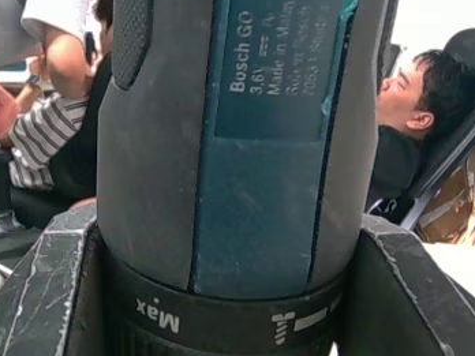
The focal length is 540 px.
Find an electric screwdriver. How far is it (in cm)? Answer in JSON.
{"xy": [238, 113], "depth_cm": 6.1}
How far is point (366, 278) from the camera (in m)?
0.075
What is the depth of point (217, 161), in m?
0.063
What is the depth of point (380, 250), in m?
0.073
